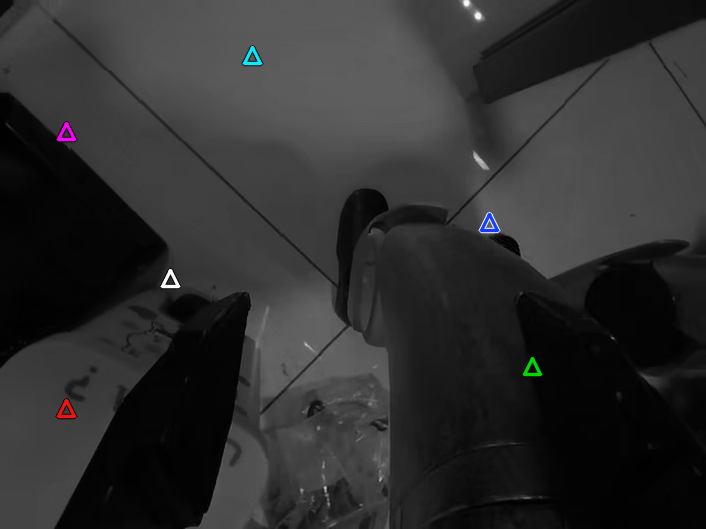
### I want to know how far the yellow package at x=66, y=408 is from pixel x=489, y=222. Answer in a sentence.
As the crow flies, the yellow package at x=66, y=408 to pixel x=489, y=222 is 54.0 centimetres.

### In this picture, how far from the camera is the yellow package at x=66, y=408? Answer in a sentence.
In this image, the depth of the yellow package at x=66, y=408 is roughly 33.7 centimetres.

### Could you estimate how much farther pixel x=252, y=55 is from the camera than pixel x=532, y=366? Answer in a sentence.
The depth of pixel x=252, y=55 exceeds that of pixel x=532, y=366 by 49.7 centimetres.

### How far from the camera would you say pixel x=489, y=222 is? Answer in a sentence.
Seen from the camera, pixel x=489, y=222 lies at a depth of 65.1 centimetres.

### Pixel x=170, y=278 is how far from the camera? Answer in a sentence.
Pixel x=170, y=278 lies at roughly 61.7 centimetres from the camera.

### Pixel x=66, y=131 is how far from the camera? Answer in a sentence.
The camera sees pixel x=66, y=131 at a depth of 57.5 centimetres.

